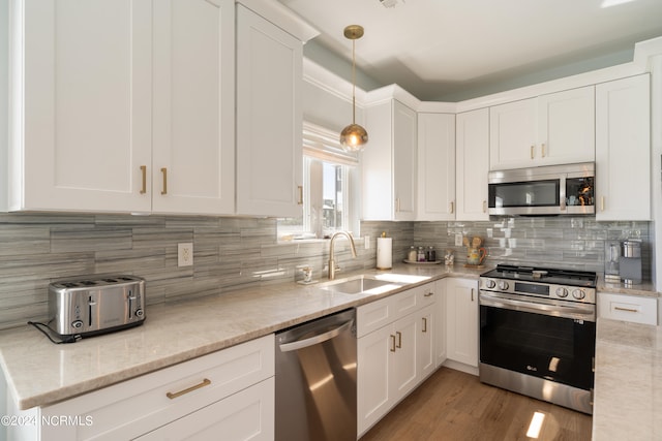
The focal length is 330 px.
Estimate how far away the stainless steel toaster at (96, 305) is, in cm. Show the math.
Endpoints: (47, 309), (145, 299)
Actual size ≈ 34.9 cm
Apparent size = sqrt((145 - 47)^2 + (309 - 299)^2) = 99 px
Distance = focal length * actual size / apparent size = 330 * 34.9 / 99 = 116.3 cm
